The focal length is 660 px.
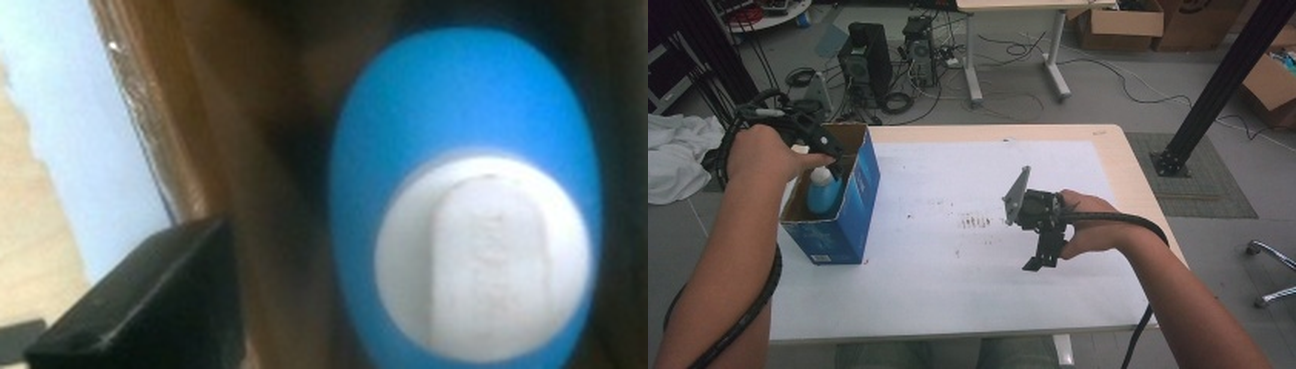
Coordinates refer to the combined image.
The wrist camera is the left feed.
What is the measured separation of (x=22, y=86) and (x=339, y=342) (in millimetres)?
183

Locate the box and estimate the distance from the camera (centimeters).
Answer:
(196, 156), 13.3 centimeters

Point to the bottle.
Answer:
(463, 282)

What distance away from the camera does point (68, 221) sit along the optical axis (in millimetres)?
320

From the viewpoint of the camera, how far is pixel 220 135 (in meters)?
0.15

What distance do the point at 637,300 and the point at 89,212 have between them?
9.63 inches

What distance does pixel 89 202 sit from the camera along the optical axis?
1.022 ft

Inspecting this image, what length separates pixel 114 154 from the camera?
0.30 metres

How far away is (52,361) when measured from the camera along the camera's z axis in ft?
0.23

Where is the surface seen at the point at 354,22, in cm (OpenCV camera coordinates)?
(1.4, -6.5, 27.4)

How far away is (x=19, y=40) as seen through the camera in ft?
0.98

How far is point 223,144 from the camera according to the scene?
0.501 feet

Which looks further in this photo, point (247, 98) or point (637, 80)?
point (247, 98)

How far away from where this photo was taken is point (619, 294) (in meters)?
0.16

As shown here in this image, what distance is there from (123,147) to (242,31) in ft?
0.43

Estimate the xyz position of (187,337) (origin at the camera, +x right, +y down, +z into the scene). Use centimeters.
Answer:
(-1.7, 2.0, 8.7)

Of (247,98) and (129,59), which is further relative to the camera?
(247,98)

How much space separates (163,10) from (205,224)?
52mm
